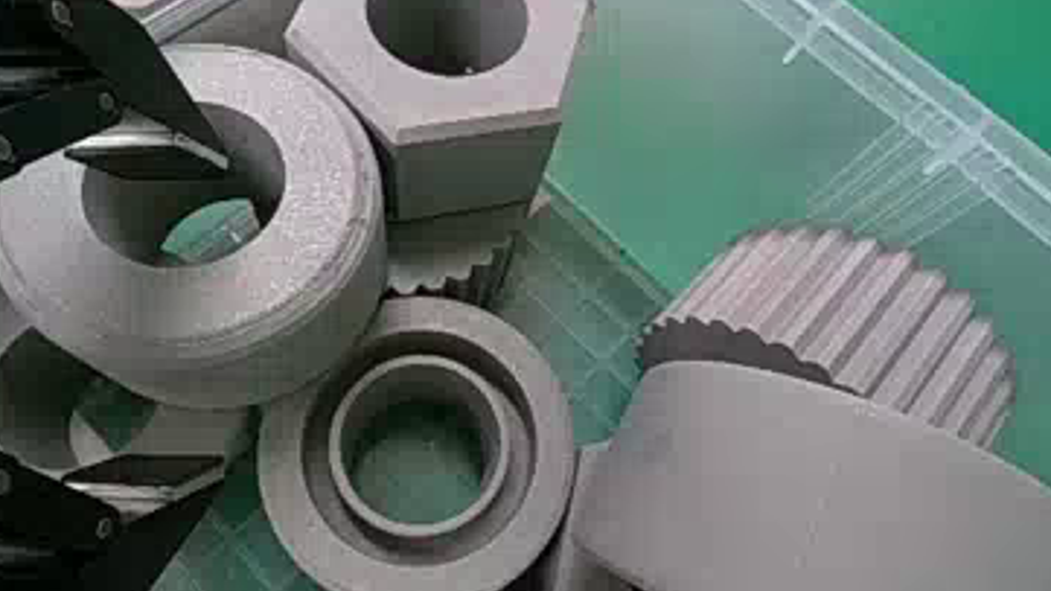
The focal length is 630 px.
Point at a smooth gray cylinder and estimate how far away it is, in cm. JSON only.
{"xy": [219, 333], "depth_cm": 15.2}
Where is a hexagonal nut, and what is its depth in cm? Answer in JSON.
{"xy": [438, 42], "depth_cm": 23.3}
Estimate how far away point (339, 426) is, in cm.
19.6
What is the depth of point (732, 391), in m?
0.128
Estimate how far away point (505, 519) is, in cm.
19.4
